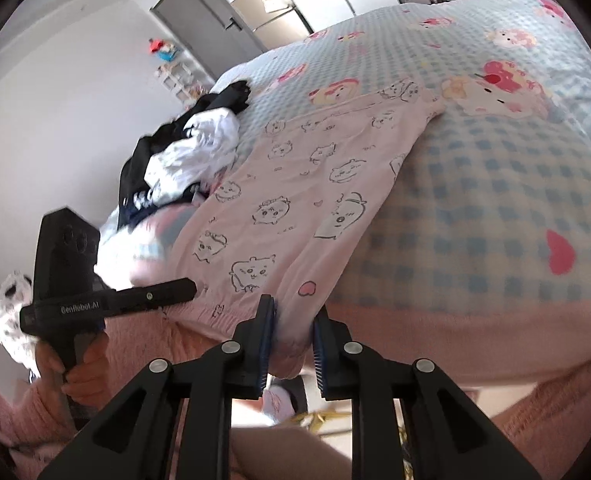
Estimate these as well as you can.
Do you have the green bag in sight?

no

I'm trying to tell which is farther from the camera, point (111, 234) or point (115, 167). Tell me briefly.

Point (115, 167), it's more distant.

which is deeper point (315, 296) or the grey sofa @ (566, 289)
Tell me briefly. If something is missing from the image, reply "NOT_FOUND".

NOT_FOUND

Where in the image can you see a blue-checked blanket? If something is missing from the image, reply "NOT_FOUND".

(485, 221)

Determine the distance from point (100, 194) to point (404, 190). Tell me briefly.

Approximately 235.7 cm.

